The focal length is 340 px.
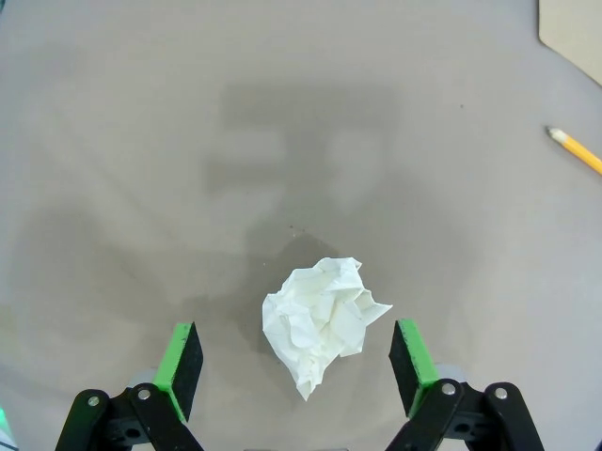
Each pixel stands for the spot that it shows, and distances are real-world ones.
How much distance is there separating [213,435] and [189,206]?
0.13 m

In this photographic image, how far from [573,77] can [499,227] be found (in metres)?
0.11

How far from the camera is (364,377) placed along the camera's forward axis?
170 millimetres

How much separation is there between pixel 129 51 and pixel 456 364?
0.781 feet

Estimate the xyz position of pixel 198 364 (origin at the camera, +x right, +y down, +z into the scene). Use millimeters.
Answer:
(-40, 51, 125)

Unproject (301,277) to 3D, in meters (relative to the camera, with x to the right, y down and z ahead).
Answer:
(0.000, 0.018, 0.144)

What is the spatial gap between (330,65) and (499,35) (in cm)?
9.7

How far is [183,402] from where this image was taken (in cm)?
10.0

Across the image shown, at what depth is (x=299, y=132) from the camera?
0.14 metres

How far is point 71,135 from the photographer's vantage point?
0.14 metres

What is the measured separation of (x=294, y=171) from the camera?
14.7 cm

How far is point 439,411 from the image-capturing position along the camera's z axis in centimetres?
8.0

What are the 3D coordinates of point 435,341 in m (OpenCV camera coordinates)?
(0.072, 0.057, 0.168)

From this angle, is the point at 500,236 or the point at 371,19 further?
the point at 500,236

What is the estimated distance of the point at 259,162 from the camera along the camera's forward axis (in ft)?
0.48

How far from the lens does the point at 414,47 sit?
13.8cm

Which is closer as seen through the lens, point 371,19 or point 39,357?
point 371,19

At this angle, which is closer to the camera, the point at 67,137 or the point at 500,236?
the point at 67,137

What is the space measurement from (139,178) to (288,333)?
9.6 cm

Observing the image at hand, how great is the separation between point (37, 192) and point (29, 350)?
0.340 feet

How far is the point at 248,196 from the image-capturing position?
14.8 centimetres
